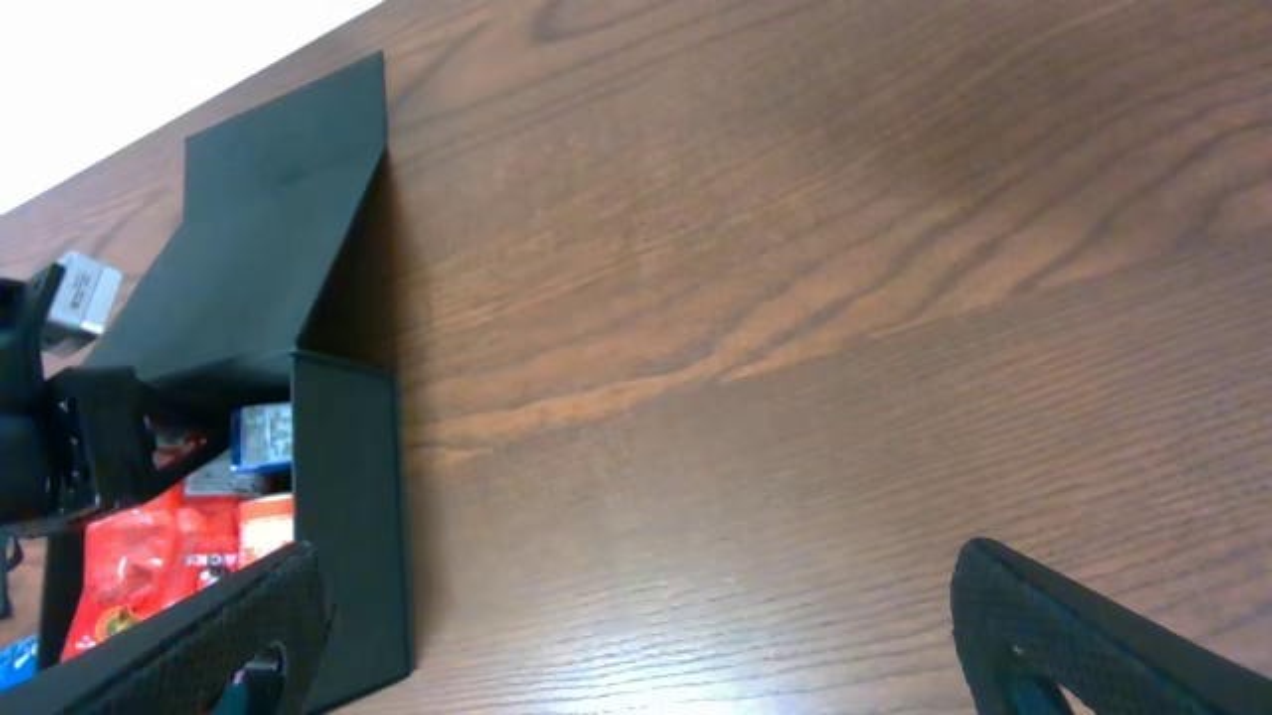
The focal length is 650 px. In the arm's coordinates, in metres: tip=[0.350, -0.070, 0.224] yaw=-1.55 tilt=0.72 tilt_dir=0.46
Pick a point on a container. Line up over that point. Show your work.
Container: pixel (356, 495)
Spot straight below the gripper: (801, 524)
Offset right in the picture ≈ -0.238 m
Offset up in the picture ≈ 0.012 m
Picture right, in the arm's axes = (cos(yaw), sin(yaw)) = (cos(-1.55), sin(-1.55)) = (0.021, -1.000)
Picture up, in the arm's axes = (-sin(yaw), cos(yaw)) = (1.000, 0.021)
Move = offset right × picture right + offset up × picture up = -0.238 × (0.021, -1.000) + 0.012 × (1.000, 0.021) = (0.007, 0.238) m
Target = tip + move = (0.350, -0.070) + (0.007, 0.238) = (0.357, 0.168) m
Distance to move = √(0.007² + 0.238²) = 0.238 m
Lined up to begin with (within 0.02 m)? 0.238 ≥ 0.02, so no
